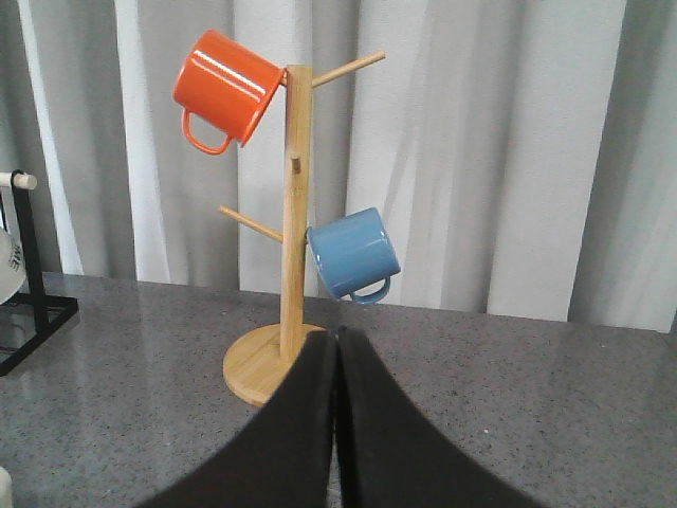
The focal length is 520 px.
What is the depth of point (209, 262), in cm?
70.2
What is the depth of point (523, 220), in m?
0.599
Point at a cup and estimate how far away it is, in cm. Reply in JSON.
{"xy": [226, 85], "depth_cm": 41.2}
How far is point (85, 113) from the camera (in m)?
0.637
